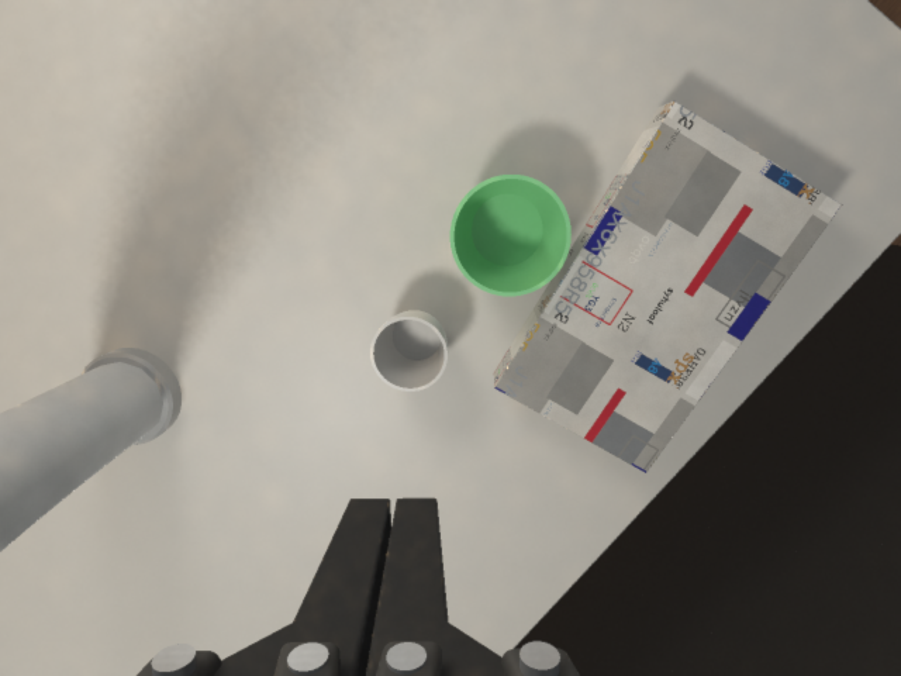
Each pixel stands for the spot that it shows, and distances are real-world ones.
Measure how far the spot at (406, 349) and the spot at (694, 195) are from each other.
269 millimetres.
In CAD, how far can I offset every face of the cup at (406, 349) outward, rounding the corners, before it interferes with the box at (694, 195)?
46 millimetres.
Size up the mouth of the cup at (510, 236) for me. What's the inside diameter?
83 millimetres.
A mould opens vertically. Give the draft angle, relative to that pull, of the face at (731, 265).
90°.
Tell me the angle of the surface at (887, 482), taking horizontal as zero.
90°.
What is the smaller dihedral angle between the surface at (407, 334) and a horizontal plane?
0°.
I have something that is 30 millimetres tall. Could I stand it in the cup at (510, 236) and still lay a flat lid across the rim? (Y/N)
Y.
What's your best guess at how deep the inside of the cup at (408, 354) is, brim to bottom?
57 millimetres.
